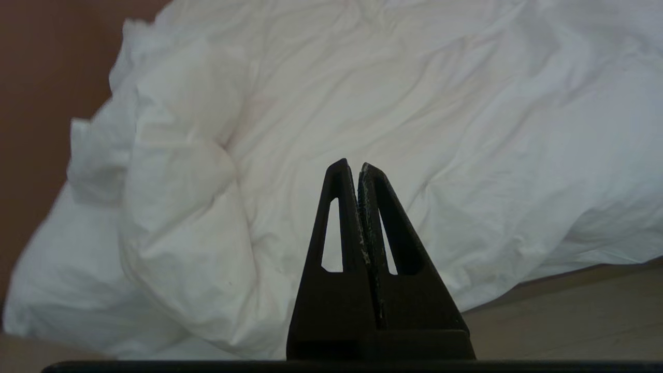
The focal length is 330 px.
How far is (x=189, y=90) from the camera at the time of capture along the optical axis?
0.458 meters

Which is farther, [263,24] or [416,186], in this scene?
[263,24]

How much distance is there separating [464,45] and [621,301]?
2.445 feet

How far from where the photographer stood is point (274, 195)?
0.496 meters

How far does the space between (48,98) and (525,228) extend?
6.480 ft

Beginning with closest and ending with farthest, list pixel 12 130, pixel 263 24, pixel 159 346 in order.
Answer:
pixel 159 346
pixel 263 24
pixel 12 130

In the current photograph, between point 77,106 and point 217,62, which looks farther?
point 77,106

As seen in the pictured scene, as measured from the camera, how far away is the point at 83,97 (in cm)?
174.1

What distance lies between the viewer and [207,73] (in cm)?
50.6

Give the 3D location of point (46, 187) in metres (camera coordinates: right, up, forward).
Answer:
(-1.236, 0.000, 1.421)

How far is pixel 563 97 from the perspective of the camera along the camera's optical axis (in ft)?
1.600

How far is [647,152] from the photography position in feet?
1.374

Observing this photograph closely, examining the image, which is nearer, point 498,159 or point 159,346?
point 498,159

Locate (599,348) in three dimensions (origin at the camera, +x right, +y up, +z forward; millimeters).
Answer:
(633, -383, 784)

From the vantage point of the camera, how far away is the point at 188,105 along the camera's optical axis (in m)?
0.447

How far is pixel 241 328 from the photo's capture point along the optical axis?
0.401 metres

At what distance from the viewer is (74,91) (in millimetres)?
1687

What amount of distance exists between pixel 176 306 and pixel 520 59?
0.648 metres

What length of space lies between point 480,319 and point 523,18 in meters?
0.704

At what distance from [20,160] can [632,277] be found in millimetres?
2108

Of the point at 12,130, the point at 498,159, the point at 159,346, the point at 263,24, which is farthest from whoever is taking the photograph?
the point at 12,130

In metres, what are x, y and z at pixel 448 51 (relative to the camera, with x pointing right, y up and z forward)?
(0.223, 0.265, 0.643)

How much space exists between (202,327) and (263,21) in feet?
2.565
